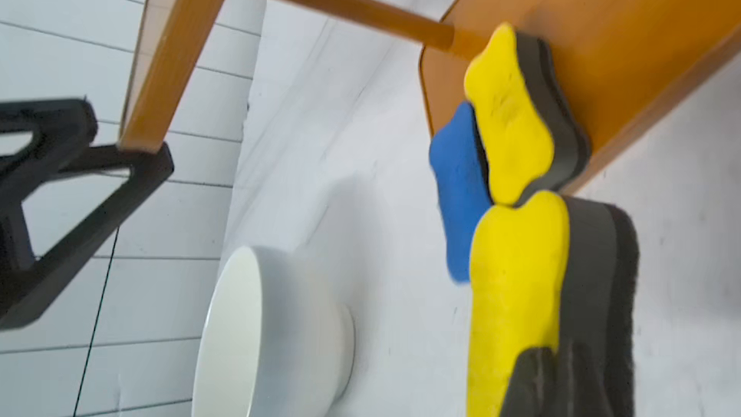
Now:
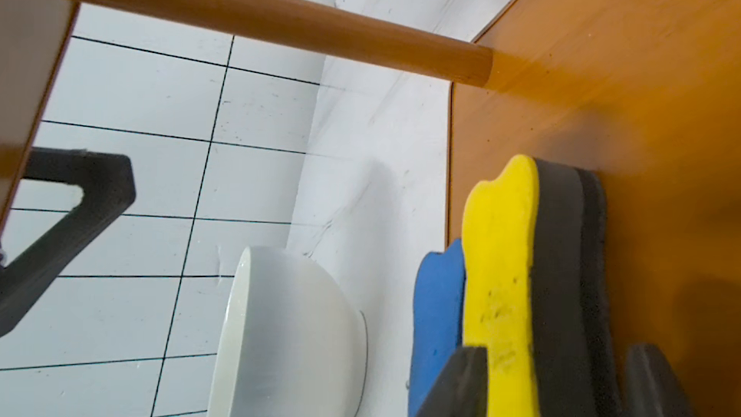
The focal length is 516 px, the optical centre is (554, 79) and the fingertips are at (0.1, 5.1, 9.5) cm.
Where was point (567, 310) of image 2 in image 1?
[542, 88]
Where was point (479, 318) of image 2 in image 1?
[492, 119]
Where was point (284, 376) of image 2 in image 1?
[290, 349]
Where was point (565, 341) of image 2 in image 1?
[545, 98]
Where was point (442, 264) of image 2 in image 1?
[452, 127]
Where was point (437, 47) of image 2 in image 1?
[419, 21]
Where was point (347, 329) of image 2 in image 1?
[337, 315]
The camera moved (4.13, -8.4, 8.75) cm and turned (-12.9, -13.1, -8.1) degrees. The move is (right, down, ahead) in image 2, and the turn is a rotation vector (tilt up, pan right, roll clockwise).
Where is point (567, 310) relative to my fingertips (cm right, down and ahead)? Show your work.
Same point in image 1: (542, 88)
Lens distortion: small
Without the rotation = (542, 88) rotated by (12.9, 13.1, 8.1) degrees = (670, -24)
Disparity in y = -24 - 310 = -334 px
Pixels from centre = -24 - 79 = -103 px
Depth = (focal length * move down - pixels from centre * move ahead) / disparity = (516 * (-8.4) - (-103) * 8.75) / (-334) = (-4334.4 - (-901.25)) / (-334) = -3433.15 / (-334) = 10.3 cm
Right of the camera: about 0.3 cm
Down from the camera: about 4.3 cm
Offset = (right, down, depth) - fingertips = (0.3, 4.3, 10.3) - (0.1, 5.1, 9.5) = (0.2, -0.8, 0.8) cm
Between the fingers? maybe
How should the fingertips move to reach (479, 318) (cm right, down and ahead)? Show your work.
Same point in image 1: (492, 119)
Lens distortion: small
Without the rotation = (492, 119) rotated by (12.9, 13.1, 8.1) degrees = (614, 1)
Disparity in y = 1 - 318 = -317 px
Pixels from centre = 1 - 79 = -78 px
Depth = (focal length * move down - pixels from centre * move ahead) / disparity = (516 * (-8.4) - (-78) * 8.75) / (-317) = (-4334.4 - (-682.5)) / (-317) = -3651.9 / (-317) = 11.5 cm
Right of the camera: about -1.7 cm
Down from the camera: about 5.0 cm
Offset = (right, down, depth) - fingertips = (-1.7, 5.0, 11.5) - (0.1, 5.1, 9.5) = (-1.8, -0.1, 2.0) cm
Between the fingers? no
